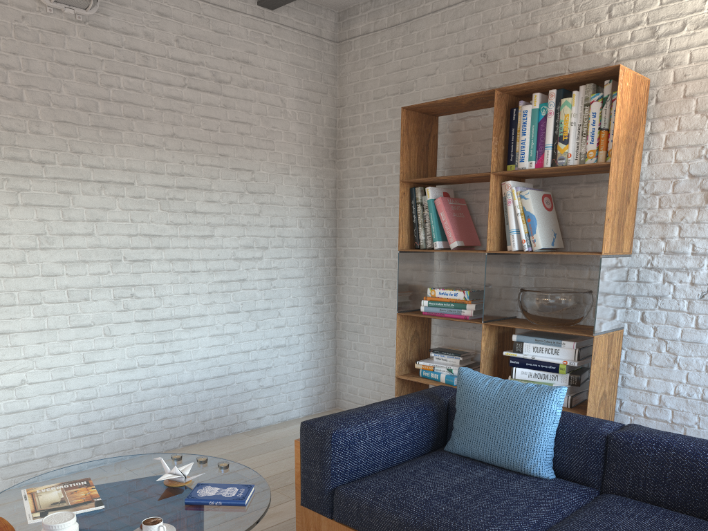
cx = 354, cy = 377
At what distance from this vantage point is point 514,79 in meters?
3.56

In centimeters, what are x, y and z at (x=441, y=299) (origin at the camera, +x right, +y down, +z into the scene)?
(54, -49, 375)

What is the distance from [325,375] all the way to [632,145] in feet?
9.17

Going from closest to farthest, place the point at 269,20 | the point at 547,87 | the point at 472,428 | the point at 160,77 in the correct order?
the point at 472,428 → the point at 547,87 → the point at 160,77 → the point at 269,20

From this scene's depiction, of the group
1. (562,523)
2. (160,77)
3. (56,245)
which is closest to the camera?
(562,523)

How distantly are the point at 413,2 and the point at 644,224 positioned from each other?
7.14 ft

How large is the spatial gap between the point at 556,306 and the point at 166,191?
2.44m

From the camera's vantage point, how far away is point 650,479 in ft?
7.65

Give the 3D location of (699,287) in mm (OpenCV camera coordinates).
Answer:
(1735, -455, 3029)

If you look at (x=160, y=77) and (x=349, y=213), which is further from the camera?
(x=349, y=213)

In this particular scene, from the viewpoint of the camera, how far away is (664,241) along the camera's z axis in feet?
10.2

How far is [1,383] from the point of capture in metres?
3.27

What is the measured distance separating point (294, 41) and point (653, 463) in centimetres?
365

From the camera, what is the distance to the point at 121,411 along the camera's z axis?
377 cm

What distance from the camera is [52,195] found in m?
3.29

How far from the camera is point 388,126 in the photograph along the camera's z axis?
4279 millimetres

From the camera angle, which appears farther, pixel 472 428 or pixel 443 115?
pixel 443 115

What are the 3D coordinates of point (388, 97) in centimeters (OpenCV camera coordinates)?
(25, -197, 423)

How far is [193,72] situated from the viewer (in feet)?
12.3

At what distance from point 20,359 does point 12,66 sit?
4.94 feet

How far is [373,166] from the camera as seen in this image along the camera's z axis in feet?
14.5

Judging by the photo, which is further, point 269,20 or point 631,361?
point 269,20

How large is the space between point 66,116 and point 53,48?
33 cm
